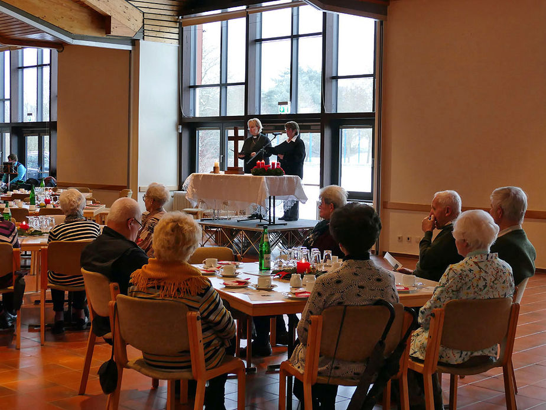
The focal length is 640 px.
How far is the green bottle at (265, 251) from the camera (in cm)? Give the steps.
Opposite edges: (265, 225), (264, 270)
Actual span ≈ 30.5 cm
Span in the image = √((265 - 264)² + (270 - 225)²) = 45 px
Depth = focal length × actual span / span in the image = 640 × 30.5 / 45 = 433.8 cm
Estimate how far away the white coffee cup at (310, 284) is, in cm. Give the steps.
Opposite edges: (310, 274), (310, 292)
Actual span ≈ 10.4 cm
Span in the image = 292 - 274 = 18 px
Depth = focal length × actual span / span in the image = 640 × 10.4 / 18 = 369.8 cm
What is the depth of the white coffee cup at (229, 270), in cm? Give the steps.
Opposite edges: (220, 270), (236, 270)
Actual span ≈ 10.3 cm
Span in the image = 236 - 220 = 16 px
Depth = focal length × actual span / span in the image = 640 × 10.3 / 16 = 412.0 cm
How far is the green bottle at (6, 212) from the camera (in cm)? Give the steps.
Opposite edges: (3, 202), (8, 220)
Actual span ≈ 19.9 cm
Span in the image = √((8 - 3)² + (220 - 202)²) = 19 px
Depth = focal length × actual span / span in the image = 640 × 19.9 / 19 = 670.3 cm
